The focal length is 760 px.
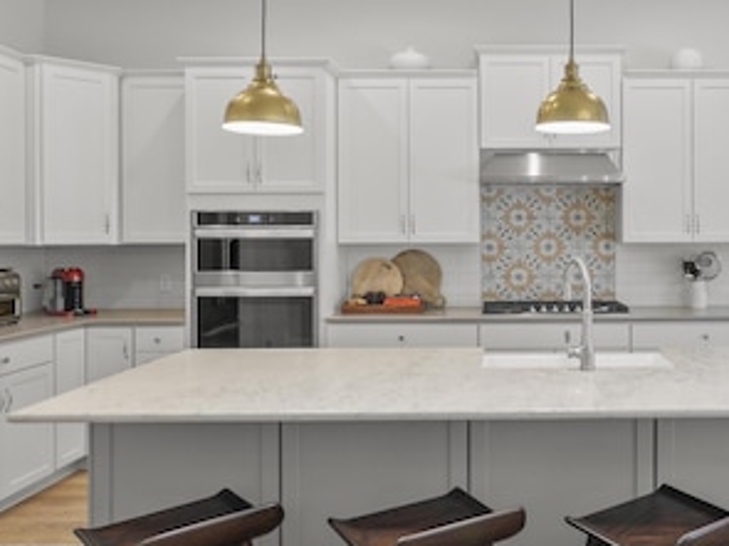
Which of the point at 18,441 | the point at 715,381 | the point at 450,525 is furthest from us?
the point at 18,441

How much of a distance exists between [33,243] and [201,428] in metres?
2.78

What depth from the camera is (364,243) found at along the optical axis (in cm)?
486

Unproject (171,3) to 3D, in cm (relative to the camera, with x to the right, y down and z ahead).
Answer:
(-123, -179, 538)

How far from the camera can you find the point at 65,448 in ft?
15.7

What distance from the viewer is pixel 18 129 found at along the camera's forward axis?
15.9 ft

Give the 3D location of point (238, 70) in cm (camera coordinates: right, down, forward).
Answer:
(-71, -121, 475)

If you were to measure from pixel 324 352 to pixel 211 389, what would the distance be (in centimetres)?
77

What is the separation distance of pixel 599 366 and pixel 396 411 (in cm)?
100

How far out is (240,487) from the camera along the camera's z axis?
2.51m

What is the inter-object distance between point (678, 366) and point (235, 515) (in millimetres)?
1545

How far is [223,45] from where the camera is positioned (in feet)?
17.5

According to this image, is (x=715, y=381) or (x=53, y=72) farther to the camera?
(x=53, y=72)

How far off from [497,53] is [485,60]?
0.09m

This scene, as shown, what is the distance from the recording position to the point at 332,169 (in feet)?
15.5

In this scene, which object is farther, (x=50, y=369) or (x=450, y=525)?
(x=50, y=369)

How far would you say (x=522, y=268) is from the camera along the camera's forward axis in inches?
197

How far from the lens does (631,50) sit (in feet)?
15.8

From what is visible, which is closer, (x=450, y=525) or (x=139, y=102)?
(x=450, y=525)

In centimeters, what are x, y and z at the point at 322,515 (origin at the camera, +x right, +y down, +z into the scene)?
(-11, 75, 245)

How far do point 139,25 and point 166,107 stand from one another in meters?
0.75

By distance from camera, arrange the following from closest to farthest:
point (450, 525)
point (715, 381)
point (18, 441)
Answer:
point (450, 525)
point (715, 381)
point (18, 441)

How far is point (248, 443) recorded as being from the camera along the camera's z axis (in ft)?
8.19
